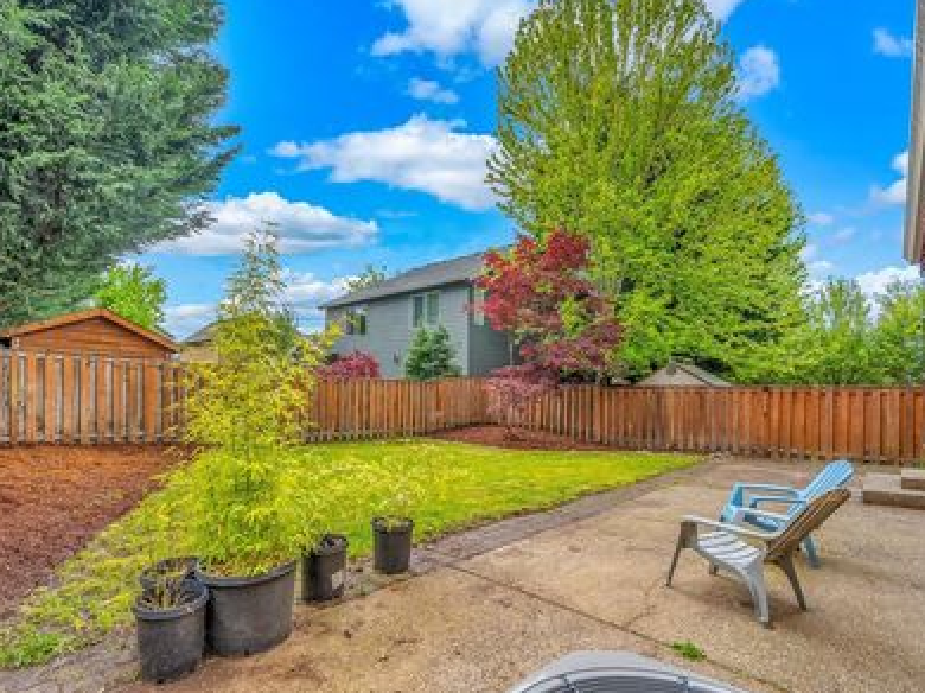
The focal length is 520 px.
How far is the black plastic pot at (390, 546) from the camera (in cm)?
331.1
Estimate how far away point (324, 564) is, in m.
2.883
